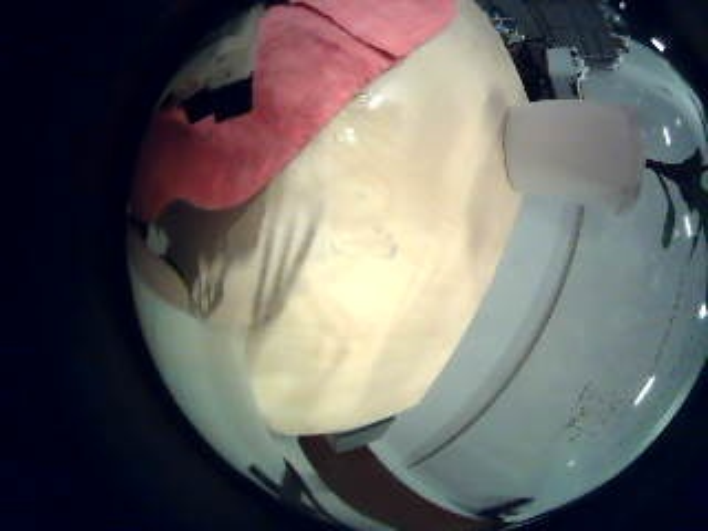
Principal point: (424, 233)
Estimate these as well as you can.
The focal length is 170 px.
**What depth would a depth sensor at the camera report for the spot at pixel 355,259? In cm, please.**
12.1 cm

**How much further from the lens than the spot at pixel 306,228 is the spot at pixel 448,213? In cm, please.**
8.6 cm

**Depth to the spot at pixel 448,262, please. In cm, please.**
20.2 cm

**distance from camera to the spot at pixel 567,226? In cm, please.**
58.9 cm

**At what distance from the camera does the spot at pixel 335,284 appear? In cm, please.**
11.4 cm

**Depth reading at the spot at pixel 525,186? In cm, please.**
24.8 cm

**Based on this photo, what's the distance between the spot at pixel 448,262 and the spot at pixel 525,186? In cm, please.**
18.8 cm

